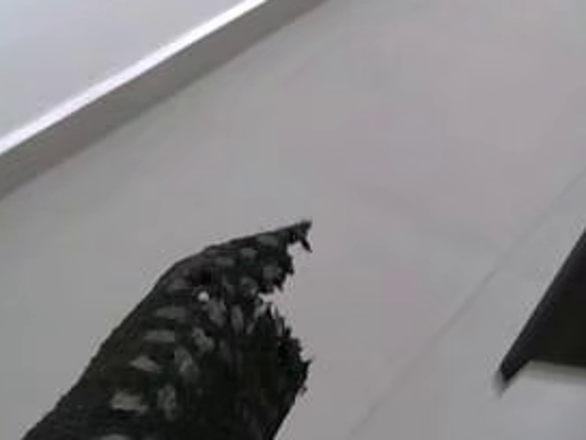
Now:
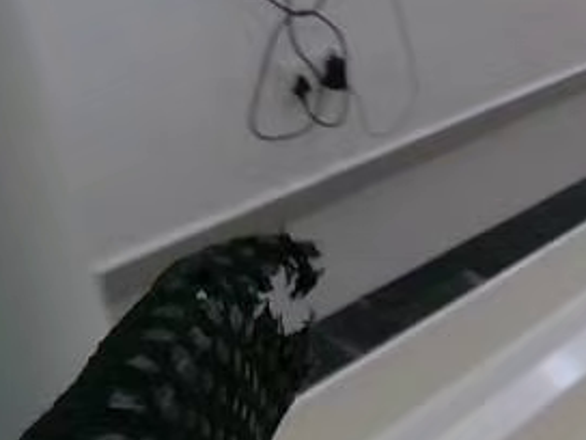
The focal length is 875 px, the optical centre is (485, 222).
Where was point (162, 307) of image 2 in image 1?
on the gripper
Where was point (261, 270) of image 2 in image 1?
on the gripper
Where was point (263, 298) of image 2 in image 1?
on the gripper
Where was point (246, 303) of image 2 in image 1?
on the gripper
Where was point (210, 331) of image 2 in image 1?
on the gripper
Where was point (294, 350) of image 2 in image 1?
on the gripper
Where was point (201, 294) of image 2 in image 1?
on the gripper
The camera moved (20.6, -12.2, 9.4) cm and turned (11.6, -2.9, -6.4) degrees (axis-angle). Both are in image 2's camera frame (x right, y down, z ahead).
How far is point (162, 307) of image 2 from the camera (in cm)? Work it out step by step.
Match in image 1: it moves with the camera, so can't triangulate
Depth by eye ≈ 8.1 cm
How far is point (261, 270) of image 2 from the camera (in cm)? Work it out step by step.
Match in image 1: it moves with the camera, so can't triangulate
Depth by eye ≈ 9.1 cm
